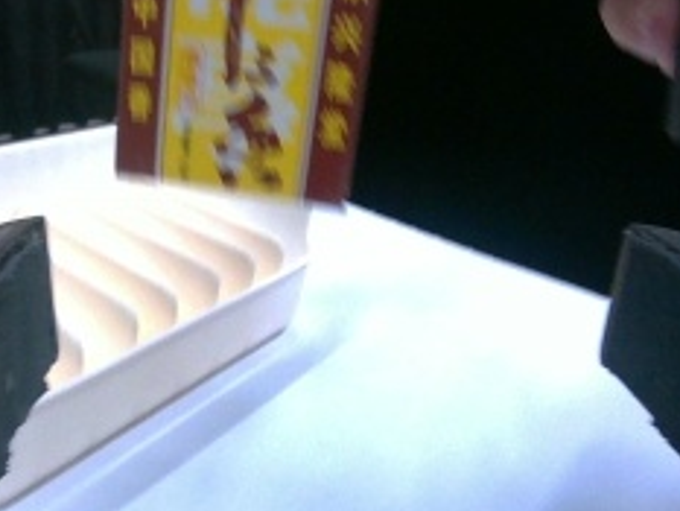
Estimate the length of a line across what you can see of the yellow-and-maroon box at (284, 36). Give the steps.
Actual size ~ 5.9 cm
Edge pixels: (122, 28), (373, 41)
Size in the image = sqrt((373 - 122)**2 + (41 - 28)**2) = 251 px
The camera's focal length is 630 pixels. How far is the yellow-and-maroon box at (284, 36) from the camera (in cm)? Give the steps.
Depth = focal length * actual size / size in the image = 630 * 5.9 / 251 = 14.8 cm
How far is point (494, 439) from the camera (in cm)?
30.8
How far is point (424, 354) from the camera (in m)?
0.366
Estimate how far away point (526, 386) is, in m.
0.350
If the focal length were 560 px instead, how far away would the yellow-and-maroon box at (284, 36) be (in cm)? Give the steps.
Depth = focal length * actual size / size in the image = 560 * 5.9 / 251 = 13.2 cm
